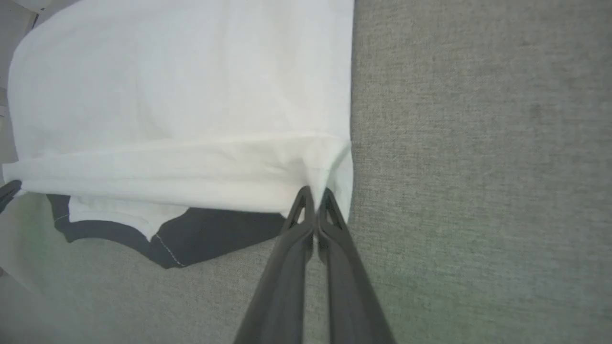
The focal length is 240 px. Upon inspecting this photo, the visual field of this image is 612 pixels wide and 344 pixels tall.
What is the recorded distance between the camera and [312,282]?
0.117m

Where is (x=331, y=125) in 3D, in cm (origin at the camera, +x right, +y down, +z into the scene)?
(1.2, -2.1, 11.1)

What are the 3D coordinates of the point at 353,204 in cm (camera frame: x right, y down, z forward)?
(2.1, 1.5, 10.8)

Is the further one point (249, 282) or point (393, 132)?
point (249, 282)

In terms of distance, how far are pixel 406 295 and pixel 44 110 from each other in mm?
327

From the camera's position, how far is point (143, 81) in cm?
15.9

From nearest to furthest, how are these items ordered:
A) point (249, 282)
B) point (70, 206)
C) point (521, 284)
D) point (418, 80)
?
1. point (521, 284)
2. point (418, 80)
3. point (249, 282)
4. point (70, 206)

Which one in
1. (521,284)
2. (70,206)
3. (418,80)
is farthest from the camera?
(70,206)

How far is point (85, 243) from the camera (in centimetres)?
19.5

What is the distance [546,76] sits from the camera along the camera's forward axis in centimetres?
8.6

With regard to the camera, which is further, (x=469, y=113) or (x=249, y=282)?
(x=249, y=282)

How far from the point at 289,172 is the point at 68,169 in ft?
0.621

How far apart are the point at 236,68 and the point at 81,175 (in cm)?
14.7

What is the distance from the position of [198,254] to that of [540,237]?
0.505 feet

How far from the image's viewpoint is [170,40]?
15.2 cm

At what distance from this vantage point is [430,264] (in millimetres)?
93

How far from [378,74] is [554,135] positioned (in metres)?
0.071

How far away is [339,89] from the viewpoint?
0.113 m

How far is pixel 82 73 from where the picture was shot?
19.1cm

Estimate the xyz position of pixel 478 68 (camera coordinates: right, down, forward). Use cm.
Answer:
(7.1, -4.3, 9.5)

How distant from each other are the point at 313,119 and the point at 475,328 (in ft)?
0.350

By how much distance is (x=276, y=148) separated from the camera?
112 millimetres

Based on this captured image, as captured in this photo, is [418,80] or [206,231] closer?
[418,80]
